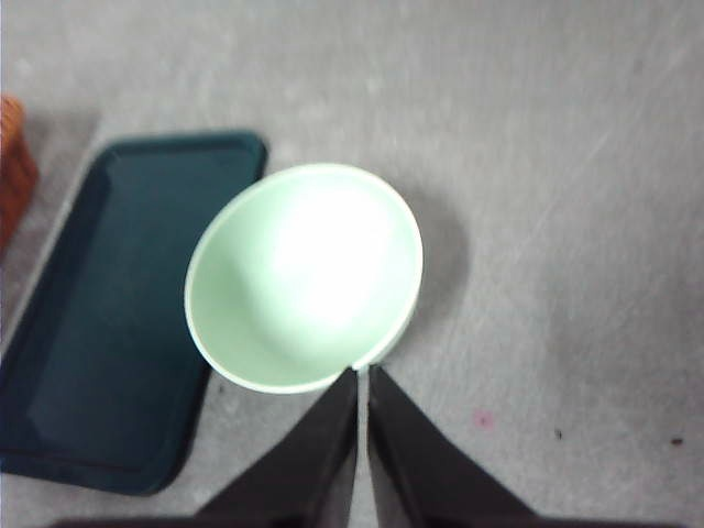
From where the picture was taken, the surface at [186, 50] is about 0.48 meters away.
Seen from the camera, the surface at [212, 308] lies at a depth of 0.29 meters.
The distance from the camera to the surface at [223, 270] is 0.31 meters.
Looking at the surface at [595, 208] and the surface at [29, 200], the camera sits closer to the surface at [595, 208].
